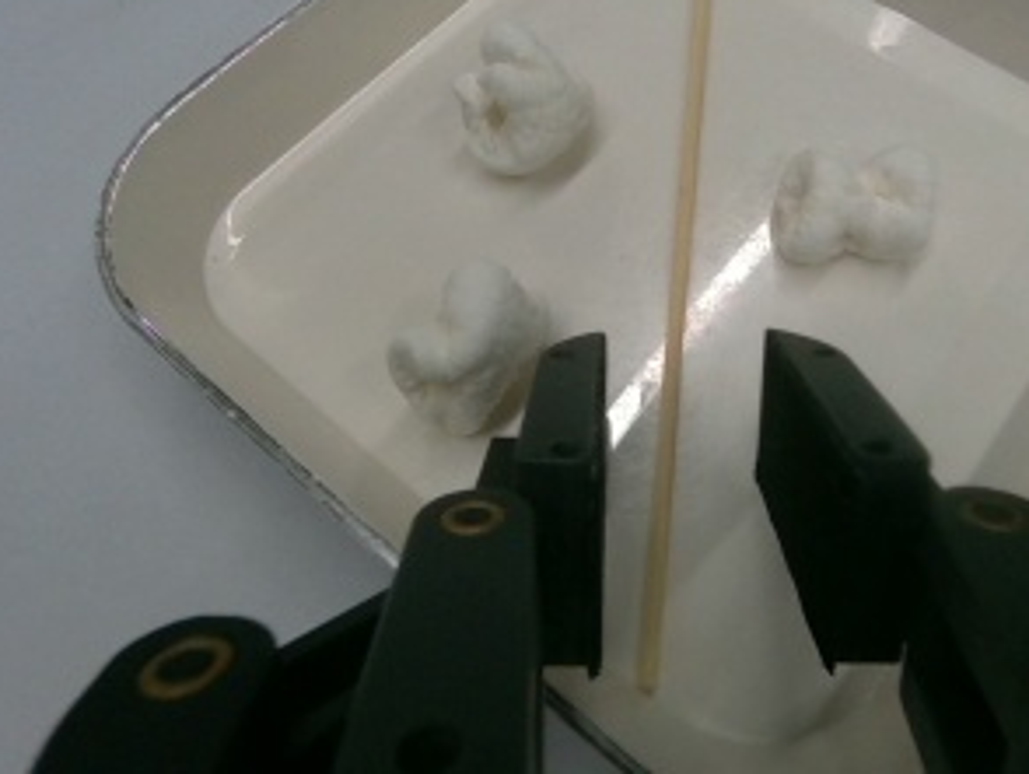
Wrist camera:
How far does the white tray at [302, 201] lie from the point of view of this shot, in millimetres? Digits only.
139
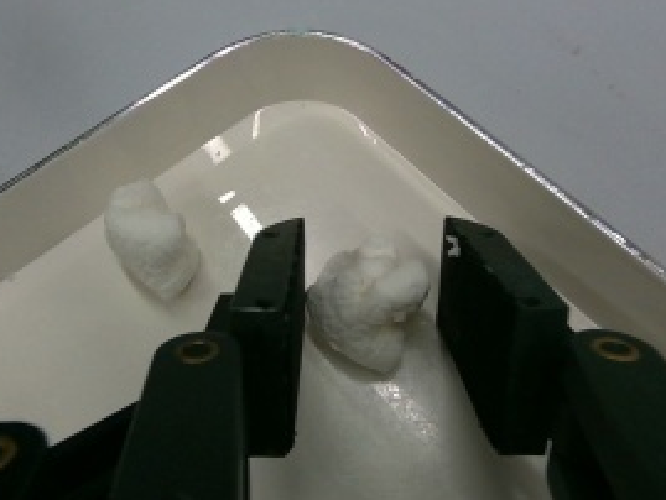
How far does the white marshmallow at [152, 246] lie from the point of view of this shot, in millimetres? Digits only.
104
